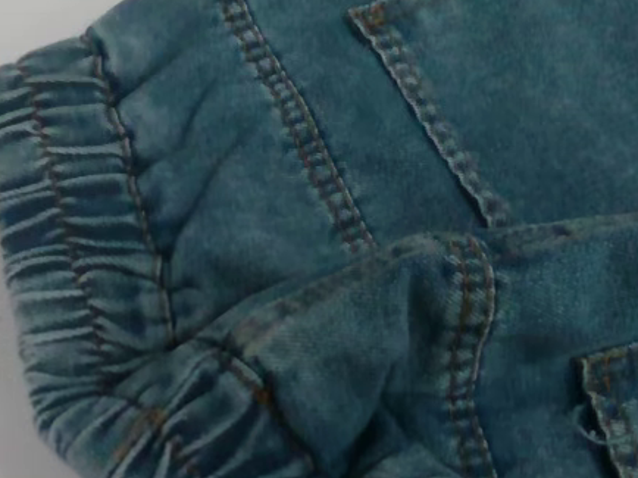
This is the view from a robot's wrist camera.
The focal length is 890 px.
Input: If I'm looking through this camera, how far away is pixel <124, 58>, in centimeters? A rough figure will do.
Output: 31 centimeters, roughly.
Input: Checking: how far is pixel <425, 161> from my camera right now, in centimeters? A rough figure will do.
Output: 31 centimeters, roughly.
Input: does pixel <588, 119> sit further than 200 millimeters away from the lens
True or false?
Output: True.
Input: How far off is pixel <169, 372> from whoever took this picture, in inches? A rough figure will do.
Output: The camera is 11 inches from pixel <169, 372>.
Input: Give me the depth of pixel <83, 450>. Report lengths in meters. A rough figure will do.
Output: Close to 0.26 meters.
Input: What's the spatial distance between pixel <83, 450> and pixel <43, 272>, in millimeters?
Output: Straight line: 59 millimeters.
